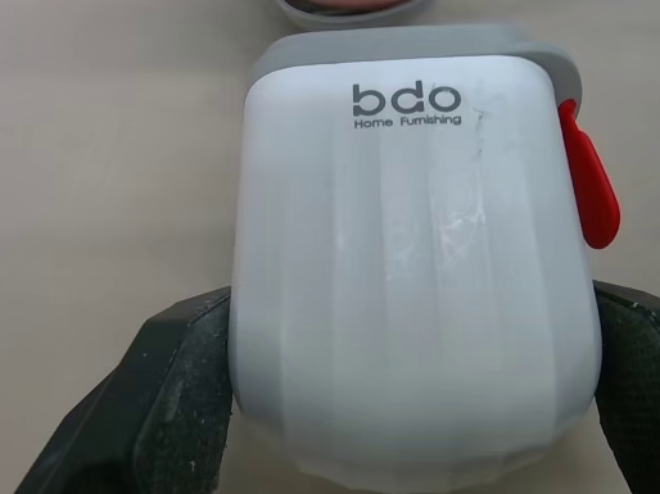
Give me the width of the white case cover, please. Report lengths in cm.
=> 6 centimeters
the depth at the grey tray (cm)?
=> 17 centimeters
How much is the distance from the white case cover to the grey tray (cm)?
=> 12 centimeters
